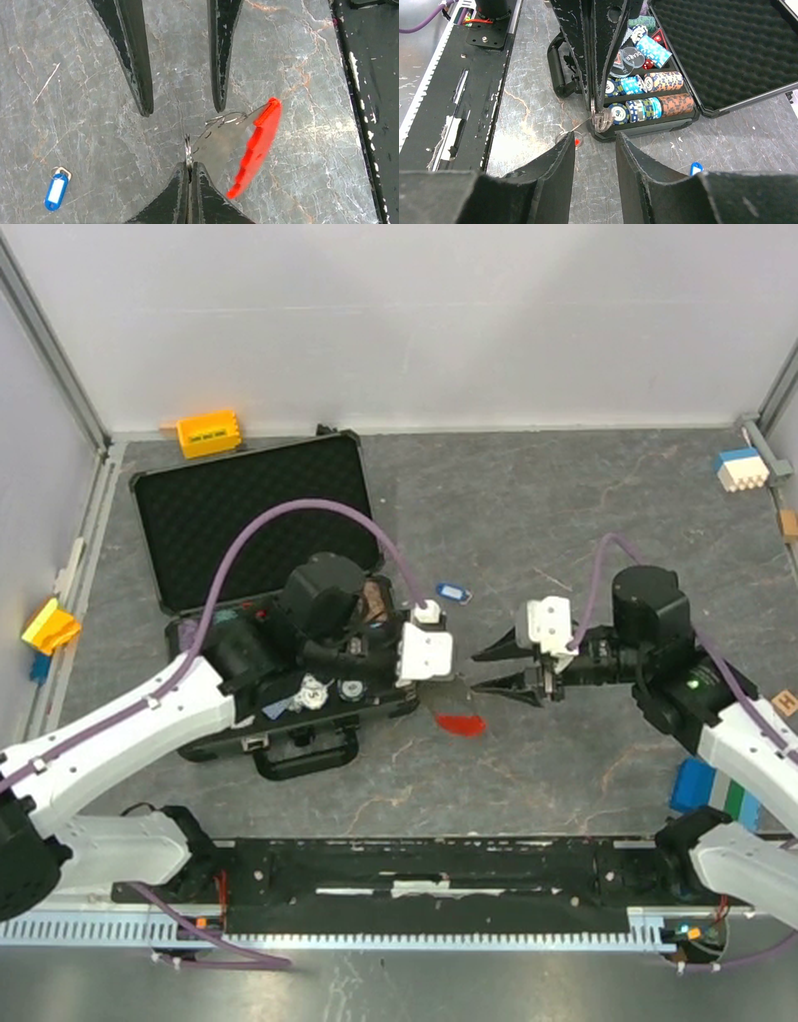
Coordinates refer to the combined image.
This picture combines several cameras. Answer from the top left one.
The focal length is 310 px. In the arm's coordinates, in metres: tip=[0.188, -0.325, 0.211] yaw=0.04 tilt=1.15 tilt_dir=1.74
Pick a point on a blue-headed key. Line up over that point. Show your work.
Blue-headed key: pixel (56, 190)
Going straight down, the gripper lands at: (245, 189)
Gap right in the picture ≈ -0.239 m
Gap up in the picture ≈ 0.005 m
Picture right, in the arm's axes = (cos(yaw), sin(yaw)) = (cos(0.04), sin(0.04)) = (0.999, 0.040)
Picture up, in the arm's axes = (-sin(yaw), cos(yaw)) = (-0.040, 0.999)
Move = gap right · picture right + gap up · picture up = -0.239 · (0.999, 0.040) + 0.005 · (-0.040, 0.999) = (-0.239, -0.005) m
New position = tip + move = (0.188, -0.325) + (-0.239, -0.005) = (-0.051, -0.330) m
Length of the move = √((-0.239)² + (-0.005)²) = 0.239 m
Already lined up (within 0.02 m)? 0.239 ≥ 0.02, so no
